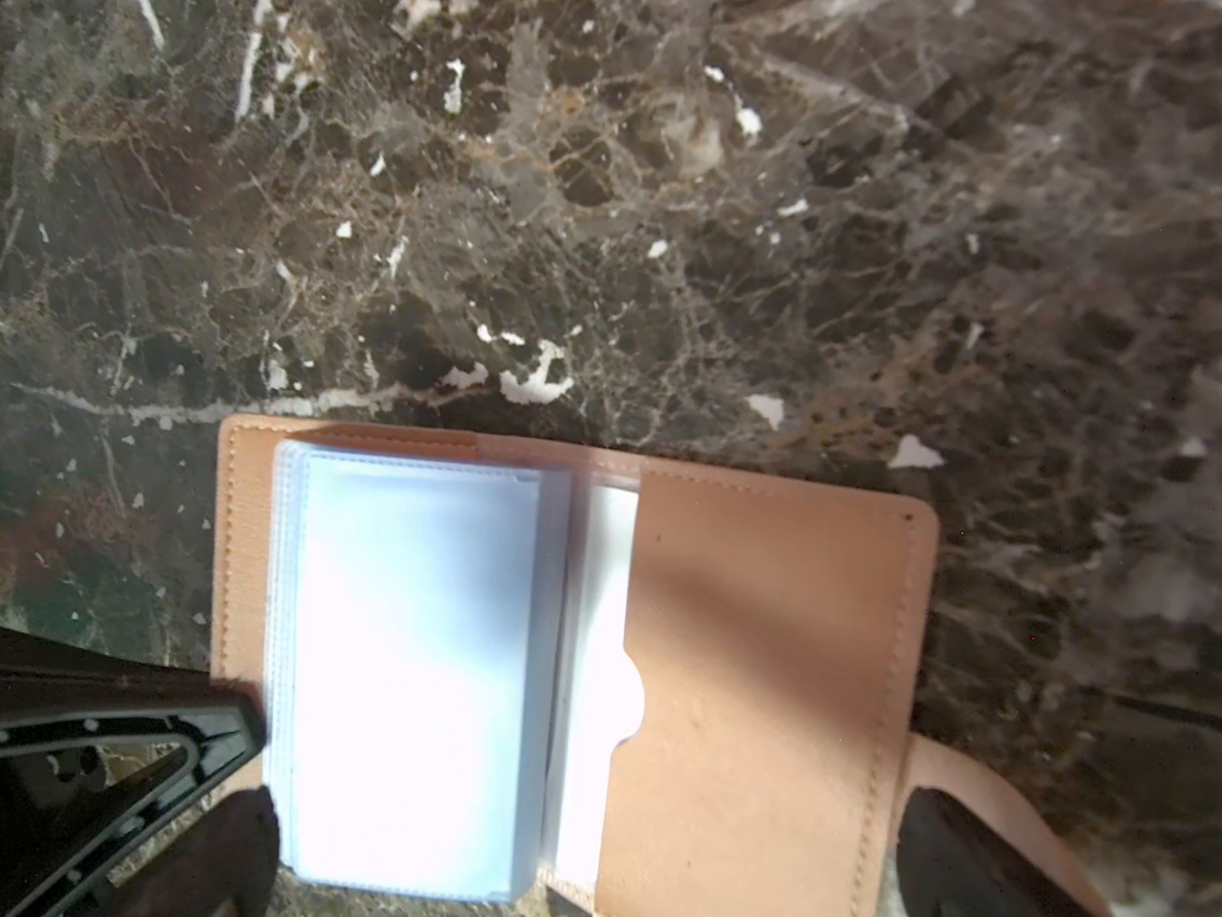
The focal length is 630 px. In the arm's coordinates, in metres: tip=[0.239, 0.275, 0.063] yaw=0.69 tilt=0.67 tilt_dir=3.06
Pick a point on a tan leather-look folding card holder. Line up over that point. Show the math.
Tan leather-look folding card holder: at (772, 762)
Spot straight below the gripper: (687, 716)
Gap right in the picture: about 0.018 m
Gap up in the picture: about -0.005 m
Picture right, in the arm's axes = (cos(yaw), sin(yaw)) = (cos(0.69), sin(0.69)) = (0.771, 0.637)
Picture up, in the arm's axes = (-sin(yaw), cos(yaw)) = (-0.637, 0.771)
Move = gap right * picture right + gap up * picture up = 0.018 * (0.771, 0.637) + (-0.005) * (-0.637, 0.771) = (0.017, 0.008) m
Target = tip + move = (0.239, 0.275) + (0.017, 0.008) = (0.256, 0.283) m
Distance to move = sqrt(0.017^2 + 0.008^2) = 0.019 m
Lined up already (within 0.02 m)? 0.019 < 0.02, so yes
